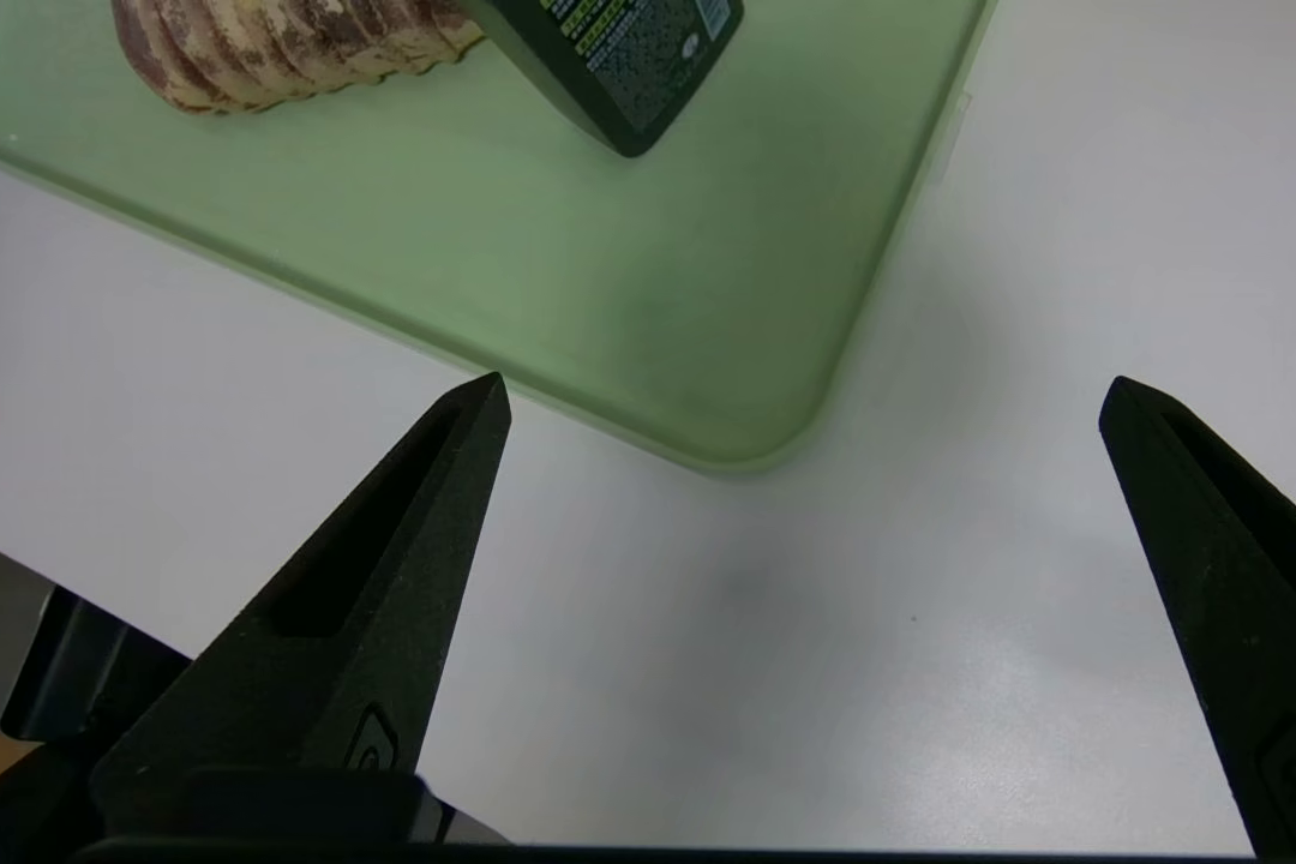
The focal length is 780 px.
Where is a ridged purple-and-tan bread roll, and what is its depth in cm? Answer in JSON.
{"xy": [271, 47], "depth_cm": 25.2}
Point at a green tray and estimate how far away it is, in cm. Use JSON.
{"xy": [633, 313], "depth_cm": 25.9}
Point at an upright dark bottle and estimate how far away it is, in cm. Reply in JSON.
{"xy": [619, 60], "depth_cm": 21.2}
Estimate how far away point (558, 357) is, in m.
0.263
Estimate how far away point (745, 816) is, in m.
0.247
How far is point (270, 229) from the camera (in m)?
0.286
